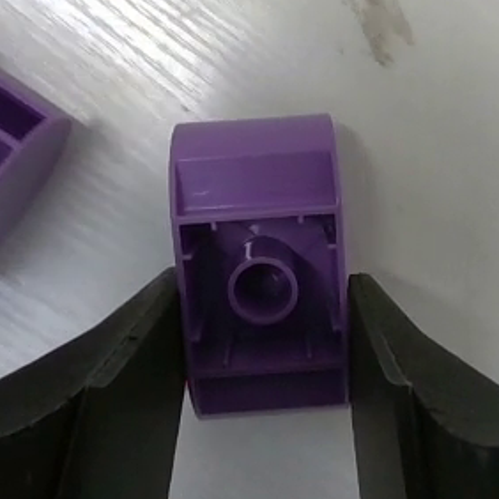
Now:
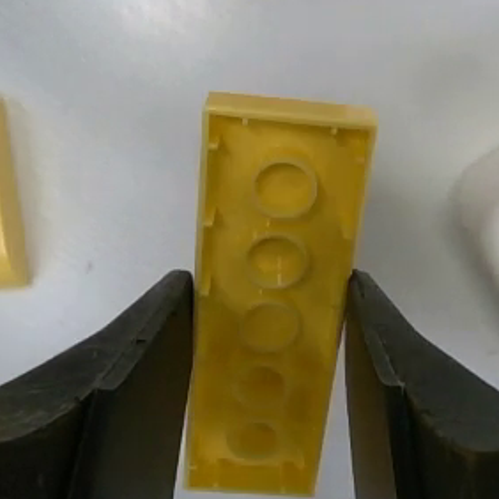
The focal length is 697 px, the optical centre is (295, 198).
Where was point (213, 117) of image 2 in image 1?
moved
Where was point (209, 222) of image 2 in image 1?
moved
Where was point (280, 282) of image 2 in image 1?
moved
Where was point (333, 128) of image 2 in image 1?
moved
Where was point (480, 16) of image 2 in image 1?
out of view
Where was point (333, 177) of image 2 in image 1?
moved
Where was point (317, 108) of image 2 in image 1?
moved
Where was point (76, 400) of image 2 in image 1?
on the gripper
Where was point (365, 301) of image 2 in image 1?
on the gripper
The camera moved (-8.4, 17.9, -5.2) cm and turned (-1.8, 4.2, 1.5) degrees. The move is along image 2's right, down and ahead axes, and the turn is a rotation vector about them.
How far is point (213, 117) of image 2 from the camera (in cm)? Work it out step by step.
Same point in image 1: it moved, so can't triangulate
Depth by eye ≈ 12.9 cm
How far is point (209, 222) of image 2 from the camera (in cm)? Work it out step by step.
Same point in image 1: it moved, so can't triangulate
Depth by eye ≈ 13.3 cm
